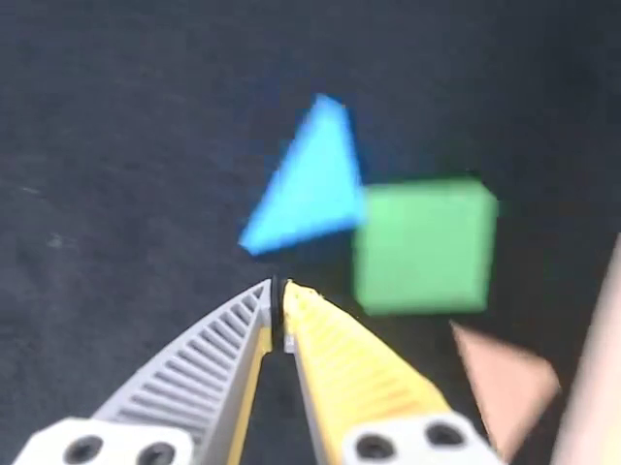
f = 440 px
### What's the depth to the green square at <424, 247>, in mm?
126

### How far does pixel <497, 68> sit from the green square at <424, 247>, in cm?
5.5

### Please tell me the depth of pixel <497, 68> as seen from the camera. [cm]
12.6

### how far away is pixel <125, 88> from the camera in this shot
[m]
0.125

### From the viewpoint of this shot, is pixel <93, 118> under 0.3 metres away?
yes

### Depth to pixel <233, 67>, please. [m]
0.124

